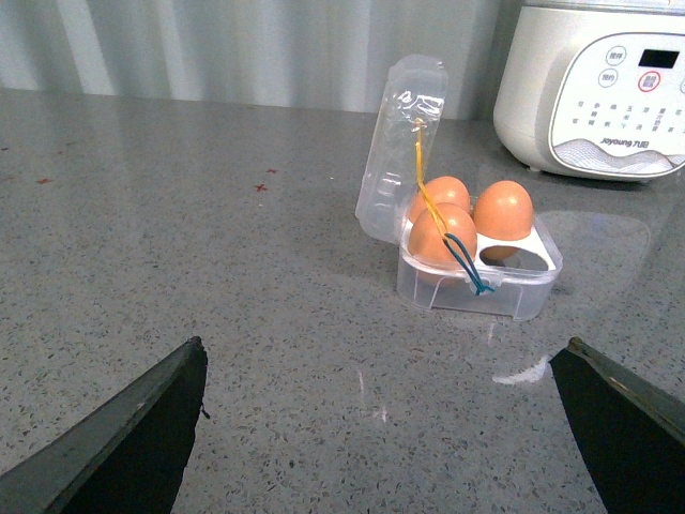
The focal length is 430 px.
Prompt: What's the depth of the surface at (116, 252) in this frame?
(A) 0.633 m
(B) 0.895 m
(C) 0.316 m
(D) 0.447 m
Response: C

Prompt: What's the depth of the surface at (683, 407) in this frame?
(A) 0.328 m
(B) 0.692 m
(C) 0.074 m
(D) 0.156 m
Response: C

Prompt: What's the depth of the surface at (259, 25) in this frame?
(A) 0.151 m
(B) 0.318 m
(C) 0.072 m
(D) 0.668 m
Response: D

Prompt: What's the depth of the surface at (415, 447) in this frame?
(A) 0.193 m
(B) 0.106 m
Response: A

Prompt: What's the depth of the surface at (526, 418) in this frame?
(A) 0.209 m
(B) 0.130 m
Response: A

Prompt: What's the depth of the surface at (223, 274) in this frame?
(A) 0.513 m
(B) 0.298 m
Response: B

